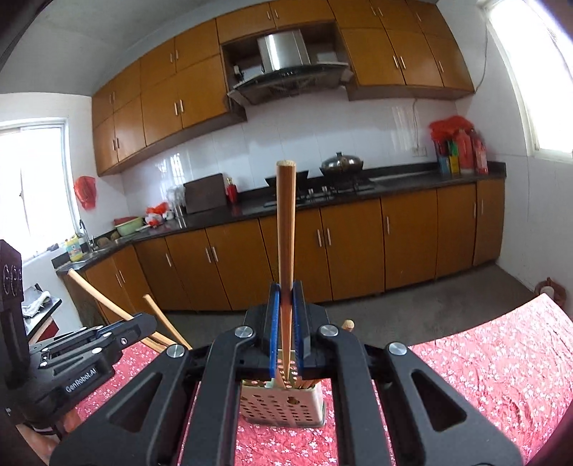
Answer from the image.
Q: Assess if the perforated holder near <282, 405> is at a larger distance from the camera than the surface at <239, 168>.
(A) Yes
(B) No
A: B
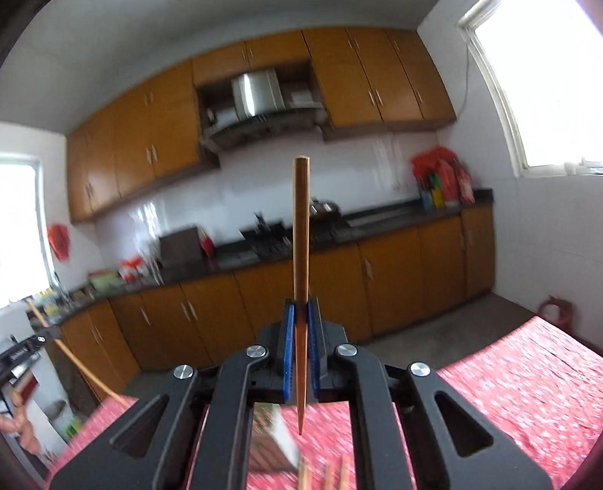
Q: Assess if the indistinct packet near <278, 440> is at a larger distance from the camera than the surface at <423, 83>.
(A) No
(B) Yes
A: A
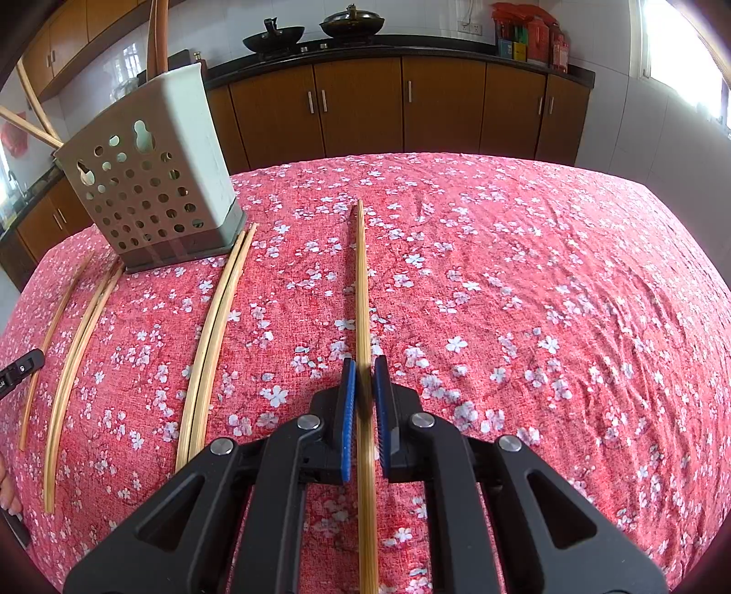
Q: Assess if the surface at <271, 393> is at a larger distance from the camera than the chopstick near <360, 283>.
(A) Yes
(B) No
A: B
